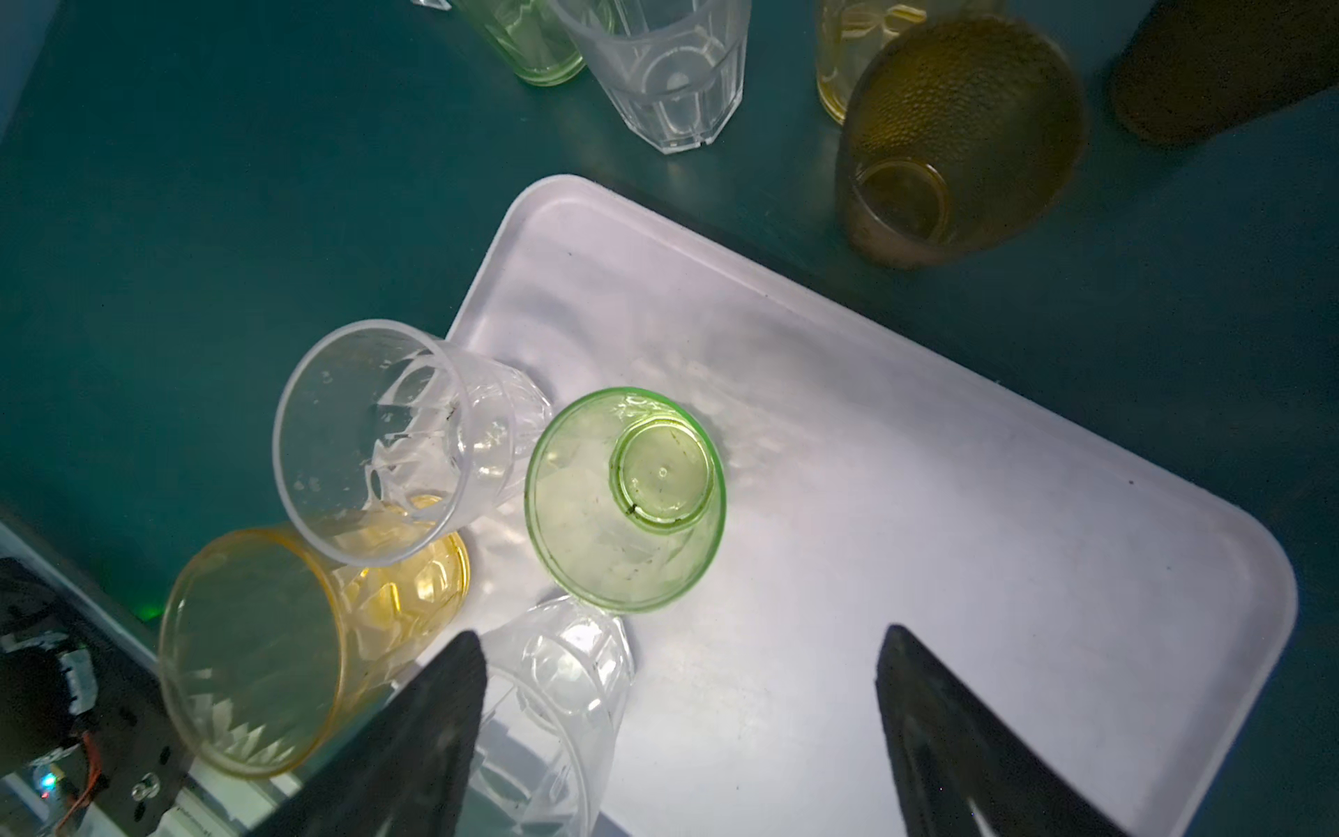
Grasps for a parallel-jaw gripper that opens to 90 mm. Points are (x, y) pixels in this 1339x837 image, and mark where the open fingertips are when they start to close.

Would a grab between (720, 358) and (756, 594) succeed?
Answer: No

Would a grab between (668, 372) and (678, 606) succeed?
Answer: Yes

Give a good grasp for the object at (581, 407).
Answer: [[655, 370], [688, 601]]

